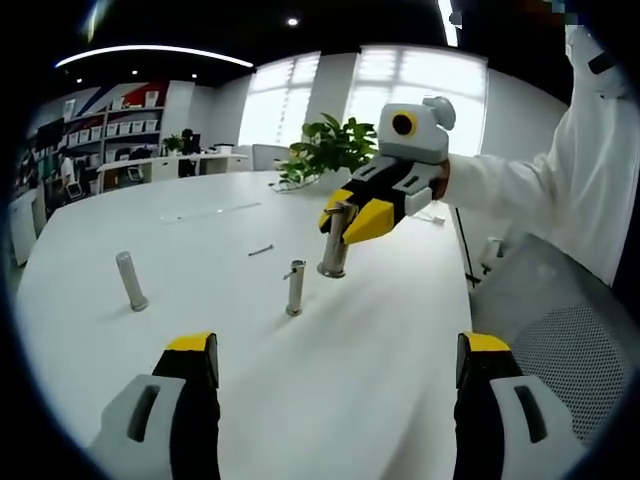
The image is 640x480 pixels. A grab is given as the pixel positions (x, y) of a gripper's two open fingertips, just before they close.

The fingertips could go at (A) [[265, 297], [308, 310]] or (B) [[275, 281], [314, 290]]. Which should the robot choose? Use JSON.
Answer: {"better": "B", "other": "misses"}

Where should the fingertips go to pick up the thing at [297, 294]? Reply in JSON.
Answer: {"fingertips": [[287, 294], [304, 283]]}

